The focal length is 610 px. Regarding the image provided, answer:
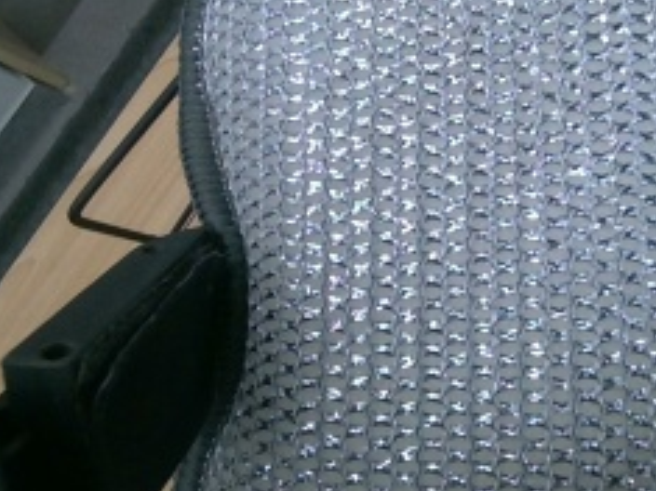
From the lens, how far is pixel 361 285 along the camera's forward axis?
8.1 centimetres

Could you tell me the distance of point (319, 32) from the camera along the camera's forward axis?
0.281 feet

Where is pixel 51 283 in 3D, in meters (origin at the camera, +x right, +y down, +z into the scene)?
(-0.169, 0.023, 0.406)

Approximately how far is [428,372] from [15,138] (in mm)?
1372

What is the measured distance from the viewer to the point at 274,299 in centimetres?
8.5

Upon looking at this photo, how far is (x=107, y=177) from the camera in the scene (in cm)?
40.2

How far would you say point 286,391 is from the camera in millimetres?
84

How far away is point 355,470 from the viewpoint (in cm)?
7.9

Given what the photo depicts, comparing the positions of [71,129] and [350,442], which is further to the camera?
[71,129]

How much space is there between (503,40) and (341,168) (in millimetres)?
29

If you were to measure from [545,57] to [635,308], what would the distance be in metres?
0.036

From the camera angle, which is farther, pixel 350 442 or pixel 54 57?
pixel 54 57

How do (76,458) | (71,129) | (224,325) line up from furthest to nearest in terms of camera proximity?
(71,129), (224,325), (76,458)

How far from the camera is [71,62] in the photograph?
1322 millimetres

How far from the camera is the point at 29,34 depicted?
1407 millimetres

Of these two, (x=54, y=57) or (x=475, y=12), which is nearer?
(x=475, y=12)

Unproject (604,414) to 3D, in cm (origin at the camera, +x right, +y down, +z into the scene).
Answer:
(3.6, 2.2, 7.5)

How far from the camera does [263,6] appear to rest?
8.8 cm

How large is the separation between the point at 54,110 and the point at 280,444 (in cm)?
133.2

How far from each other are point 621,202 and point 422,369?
0.035 metres

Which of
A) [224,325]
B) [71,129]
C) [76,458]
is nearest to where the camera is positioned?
[76,458]

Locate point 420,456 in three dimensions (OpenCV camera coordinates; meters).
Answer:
(0.012, 0.027, 0.077)

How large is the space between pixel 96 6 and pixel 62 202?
106.9 cm
